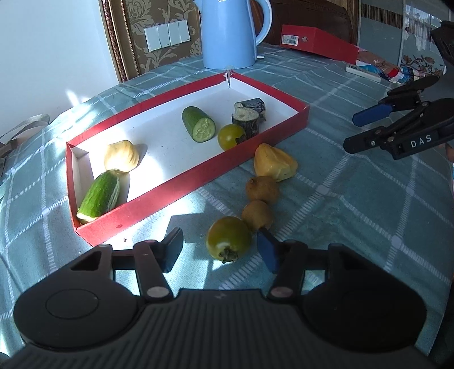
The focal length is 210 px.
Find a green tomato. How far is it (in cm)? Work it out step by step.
Position in the image: (229, 238)
Edges: (210, 253), (245, 225)
Size in the image = √((245 - 210)² + (253 - 225)²) = 45 px
Physical size ≈ 3.2 cm
Distance = focal length × physical size / size in the image = 210 × 3.2 / 45 = 14.9 cm
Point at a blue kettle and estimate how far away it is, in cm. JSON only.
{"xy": [229, 40], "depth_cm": 45.8}
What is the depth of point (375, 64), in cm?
107.5
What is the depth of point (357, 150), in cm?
18.8
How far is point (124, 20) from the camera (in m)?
0.468
